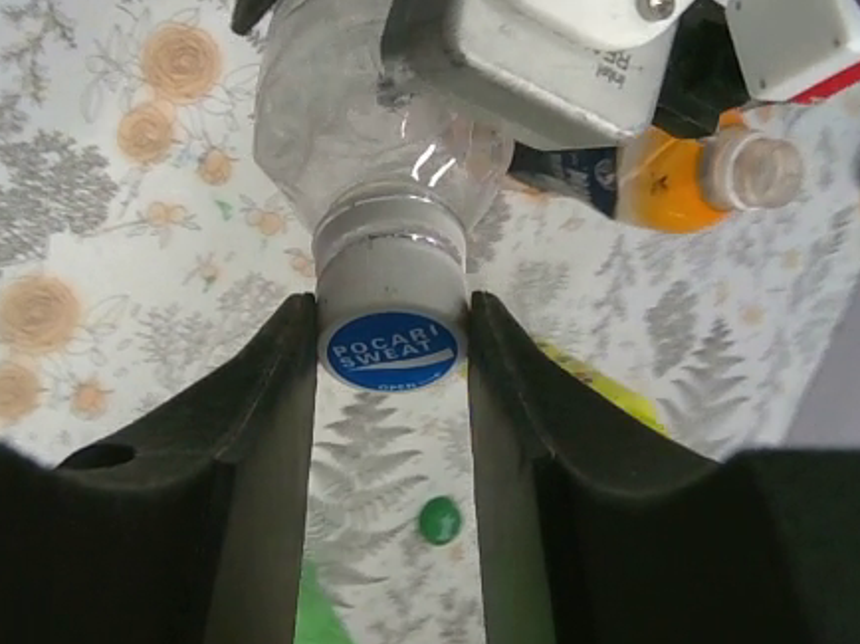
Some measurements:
**Question:** What about the bottle at [387, 173], within 6 cm of the jaw tips?
**Answer:** Yes.

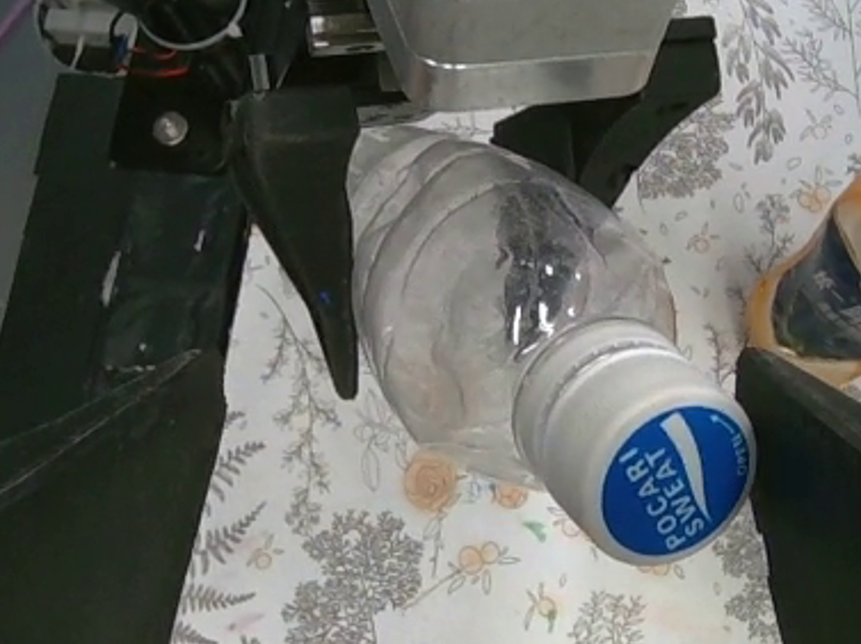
**Question:** What about the bottle at [517, 320], within 3 cm of the jaw tips?
**Answer:** Yes.

